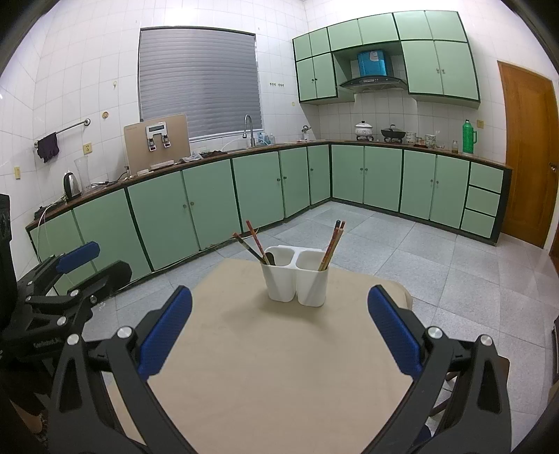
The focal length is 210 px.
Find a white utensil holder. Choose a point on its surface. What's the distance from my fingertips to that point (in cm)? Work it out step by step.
Where the fingertips would meet: at (282, 288), depth ≈ 12.9 cm
White utensil holder: at (293, 275), depth ≈ 45.1 cm
Forward = object depth - fingertip depth = 45.1 - 12.9 = 32.2 cm
Right of the fingertips ≈ 2.8 cm
Down from the fingertips ≈ 6.2 cm
Straight-line distance = √(forward² + right² + down²) = √(32.2² + 2.8² + 6.2²) = 32.9 cm
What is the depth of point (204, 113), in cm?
187.4
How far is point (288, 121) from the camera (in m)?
2.611
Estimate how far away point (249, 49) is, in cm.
189.9
